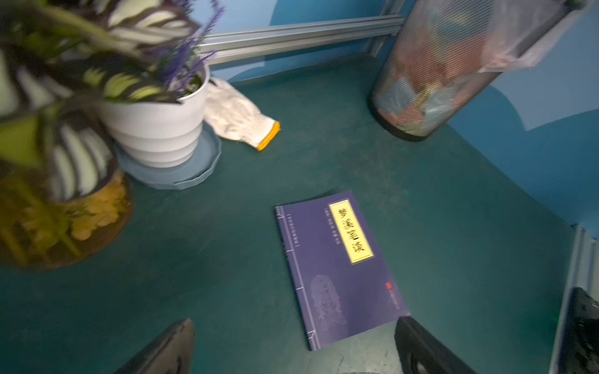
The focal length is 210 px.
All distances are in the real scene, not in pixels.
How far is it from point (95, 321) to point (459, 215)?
1.868 ft

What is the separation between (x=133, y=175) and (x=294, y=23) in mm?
419

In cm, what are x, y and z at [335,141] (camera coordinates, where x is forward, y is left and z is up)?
(41.3, -7.8, 9.5)

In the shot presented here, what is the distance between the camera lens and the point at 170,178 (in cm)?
28.4

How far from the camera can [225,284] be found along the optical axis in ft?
0.83

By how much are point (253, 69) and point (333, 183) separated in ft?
0.95

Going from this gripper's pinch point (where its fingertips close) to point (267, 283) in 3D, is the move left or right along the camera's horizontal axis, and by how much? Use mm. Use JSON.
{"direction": "left", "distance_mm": 36}

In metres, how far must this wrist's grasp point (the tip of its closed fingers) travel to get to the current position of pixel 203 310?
0.19

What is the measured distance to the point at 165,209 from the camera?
271 millimetres

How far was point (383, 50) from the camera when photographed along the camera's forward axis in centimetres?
61.5

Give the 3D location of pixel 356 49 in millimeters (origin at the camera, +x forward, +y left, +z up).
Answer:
(611, -175, 394)

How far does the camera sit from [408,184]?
0.41 meters

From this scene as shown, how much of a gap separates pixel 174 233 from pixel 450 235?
0.46 metres

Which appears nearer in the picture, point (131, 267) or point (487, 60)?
point (131, 267)

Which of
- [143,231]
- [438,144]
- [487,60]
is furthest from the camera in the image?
[438,144]

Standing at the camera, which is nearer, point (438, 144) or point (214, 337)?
point (214, 337)

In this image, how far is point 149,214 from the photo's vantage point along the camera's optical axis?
0.26 metres

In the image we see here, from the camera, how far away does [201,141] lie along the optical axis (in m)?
0.33

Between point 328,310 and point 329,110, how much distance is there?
359 mm

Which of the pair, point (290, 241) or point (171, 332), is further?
point (290, 241)

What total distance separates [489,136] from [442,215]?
0.998ft

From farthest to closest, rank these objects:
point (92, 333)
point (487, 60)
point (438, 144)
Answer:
point (438, 144) → point (487, 60) → point (92, 333)

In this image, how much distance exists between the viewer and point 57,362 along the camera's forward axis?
0.623 ft

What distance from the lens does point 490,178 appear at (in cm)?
51.1

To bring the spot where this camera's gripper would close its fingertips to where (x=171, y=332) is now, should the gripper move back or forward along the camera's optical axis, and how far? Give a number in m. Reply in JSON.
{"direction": "back", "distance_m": 0.017}

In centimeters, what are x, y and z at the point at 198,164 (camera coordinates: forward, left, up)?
(30.8, 14.4, 4.0)

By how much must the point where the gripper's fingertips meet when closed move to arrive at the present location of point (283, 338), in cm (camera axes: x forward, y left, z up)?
(14.9, 1.5, -10.8)
